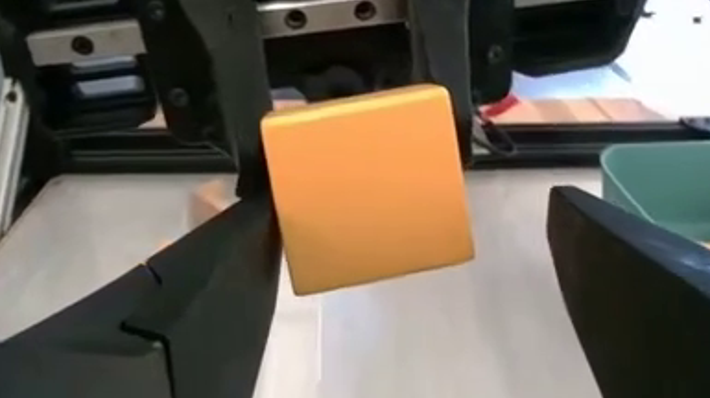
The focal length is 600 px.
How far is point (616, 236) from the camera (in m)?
0.085
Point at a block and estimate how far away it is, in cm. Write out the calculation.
Position in the image: (367, 185)
Edge pixels: (275, 206), (462, 171)
Span in the image = √((462 - 275)² + (206 - 171)²) = 190 px
Real span ≈ 3.0 cm
Depth = focal length × real span / span in the image = 600 × 3.0 / 190 = 9.5 cm
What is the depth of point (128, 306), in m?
0.062
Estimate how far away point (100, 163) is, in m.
0.592
